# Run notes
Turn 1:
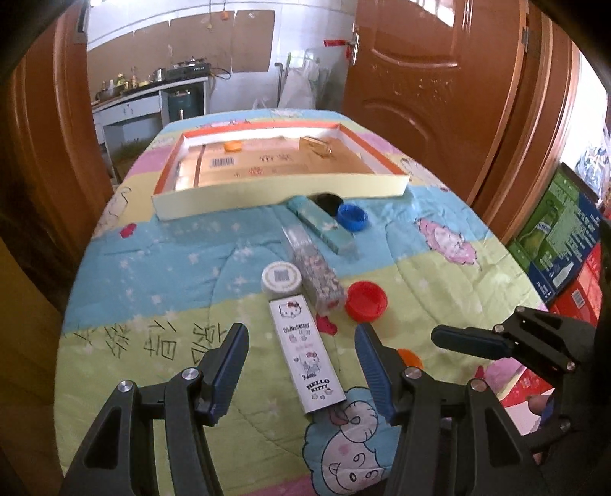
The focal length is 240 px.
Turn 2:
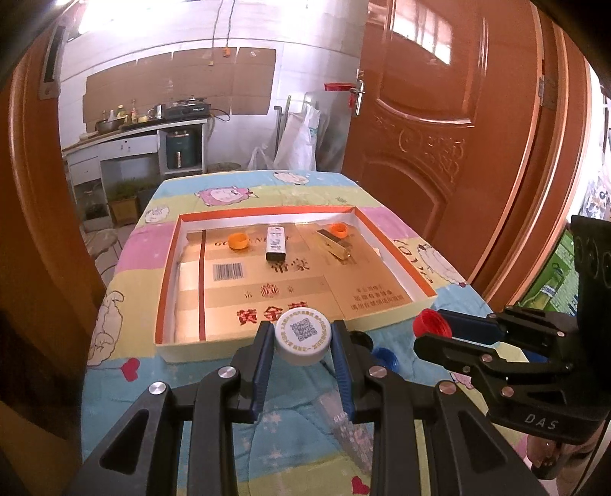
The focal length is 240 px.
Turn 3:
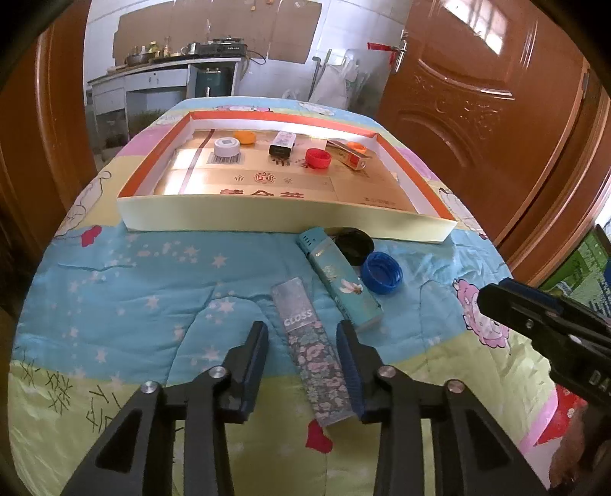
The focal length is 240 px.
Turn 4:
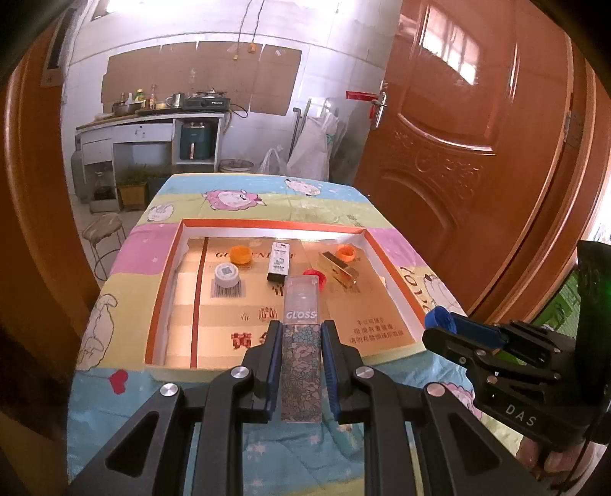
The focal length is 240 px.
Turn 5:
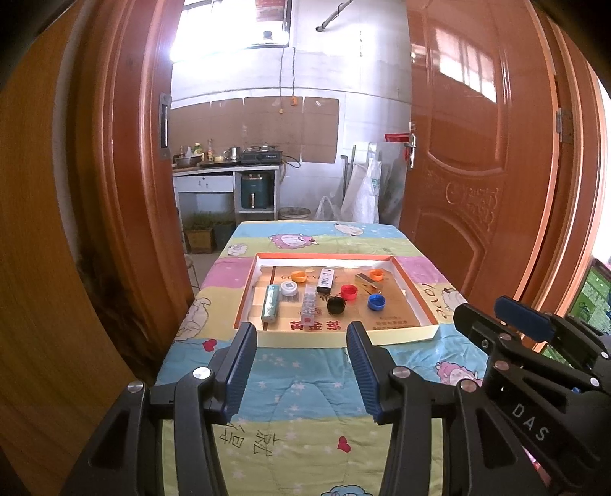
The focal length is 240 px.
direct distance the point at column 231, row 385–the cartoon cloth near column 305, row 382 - 22 cm.
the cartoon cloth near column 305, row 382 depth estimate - 26 cm.
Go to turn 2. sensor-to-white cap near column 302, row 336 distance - 11 cm.
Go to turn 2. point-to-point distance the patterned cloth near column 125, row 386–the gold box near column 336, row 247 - 30 cm.
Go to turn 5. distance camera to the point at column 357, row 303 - 40 cm.
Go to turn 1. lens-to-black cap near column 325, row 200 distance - 24 cm.
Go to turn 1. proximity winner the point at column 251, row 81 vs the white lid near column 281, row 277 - The white lid near column 281, row 277.
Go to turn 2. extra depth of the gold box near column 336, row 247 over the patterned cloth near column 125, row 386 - 18 cm.
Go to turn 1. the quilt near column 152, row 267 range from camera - 17 cm.
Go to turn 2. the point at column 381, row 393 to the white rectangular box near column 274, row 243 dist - 26 cm.
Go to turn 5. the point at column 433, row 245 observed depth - 91 cm.
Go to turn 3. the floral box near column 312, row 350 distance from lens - 12 cm.
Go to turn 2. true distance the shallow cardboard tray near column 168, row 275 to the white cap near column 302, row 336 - 19 cm.
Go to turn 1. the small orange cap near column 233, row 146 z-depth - 32 cm.
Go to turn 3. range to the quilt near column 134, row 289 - 12 cm.
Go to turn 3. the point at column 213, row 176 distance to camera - 21 cm.
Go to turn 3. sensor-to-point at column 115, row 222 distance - 15 cm.
